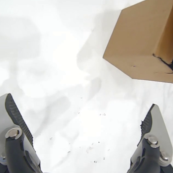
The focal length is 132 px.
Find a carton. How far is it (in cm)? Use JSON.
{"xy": [145, 46], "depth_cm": 13.9}
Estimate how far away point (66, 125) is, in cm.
18.9
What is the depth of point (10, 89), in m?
0.14
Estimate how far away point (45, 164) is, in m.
0.18
